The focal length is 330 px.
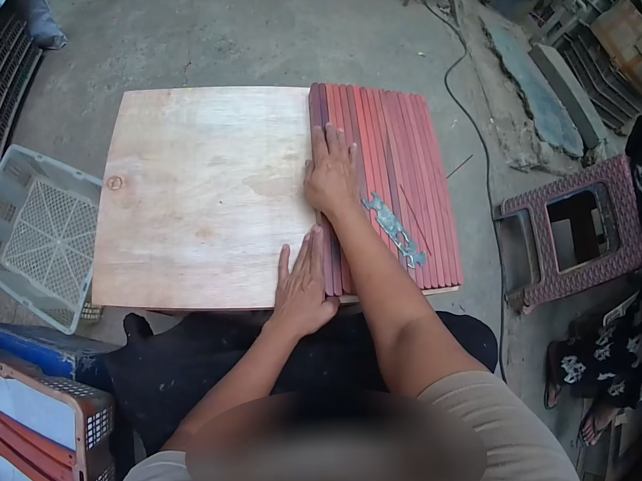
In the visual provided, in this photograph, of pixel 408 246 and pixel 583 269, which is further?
pixel 583 269

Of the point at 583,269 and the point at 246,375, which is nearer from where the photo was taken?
the point at 246,375

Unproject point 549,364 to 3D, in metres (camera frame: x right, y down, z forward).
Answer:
(0.829, 0.460, 0.901)

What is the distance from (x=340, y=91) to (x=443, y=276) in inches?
14.49

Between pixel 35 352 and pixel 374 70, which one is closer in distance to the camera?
pixel 35 352

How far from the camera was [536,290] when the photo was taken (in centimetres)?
81.3

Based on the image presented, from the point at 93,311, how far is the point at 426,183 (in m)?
0.796

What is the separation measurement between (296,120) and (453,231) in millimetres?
335

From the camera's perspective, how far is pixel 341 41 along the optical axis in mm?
1042

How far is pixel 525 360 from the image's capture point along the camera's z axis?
2.954 ft

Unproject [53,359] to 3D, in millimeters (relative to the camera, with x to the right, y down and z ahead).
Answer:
(-448, 215, 386)

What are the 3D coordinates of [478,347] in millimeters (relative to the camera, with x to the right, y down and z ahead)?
(209, 144, 381)

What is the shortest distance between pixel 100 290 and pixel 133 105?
34.1 centimetres

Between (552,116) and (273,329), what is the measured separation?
1480mm

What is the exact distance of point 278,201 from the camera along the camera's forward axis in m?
0.509

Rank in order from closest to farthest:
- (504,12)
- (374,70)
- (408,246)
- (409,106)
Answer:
(408,246) → (409,106) → (374,70) → (504,12)

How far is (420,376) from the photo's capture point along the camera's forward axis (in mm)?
271

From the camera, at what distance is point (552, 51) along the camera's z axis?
1157mm

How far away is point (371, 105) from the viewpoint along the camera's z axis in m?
0.553

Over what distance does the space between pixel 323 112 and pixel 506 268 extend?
2.621 ft

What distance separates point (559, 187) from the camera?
72.7 cm

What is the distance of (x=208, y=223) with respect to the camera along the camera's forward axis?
479 mm

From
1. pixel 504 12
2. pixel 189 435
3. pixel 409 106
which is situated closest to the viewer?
pixel 189 435
